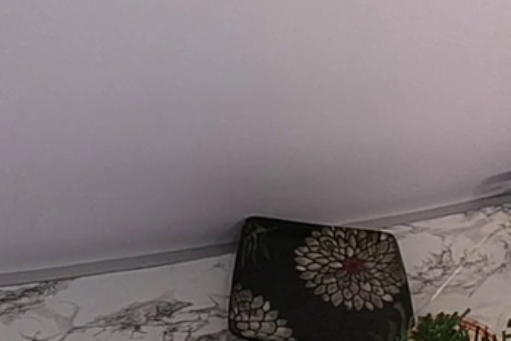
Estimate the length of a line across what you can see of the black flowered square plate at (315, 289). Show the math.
Actual size: about 19.6 cm
Edge pixels: (234, 277), (410, 298)
Apparent size = sqrt((410 - 234)^2 + (298 - 277)^2) = 177 px
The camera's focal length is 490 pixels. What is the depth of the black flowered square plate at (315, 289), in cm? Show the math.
Depth = focal length * actual size / apparent size = 490 * 19.6 / 177 = 54.3 cm
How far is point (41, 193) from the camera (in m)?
0.48
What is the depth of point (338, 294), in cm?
53.9
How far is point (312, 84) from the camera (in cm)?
54.2
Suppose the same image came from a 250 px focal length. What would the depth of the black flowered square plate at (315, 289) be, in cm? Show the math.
Depth = focal length * actual size / apparent size = 250 * 19.6 / 177 = 27.7 cm
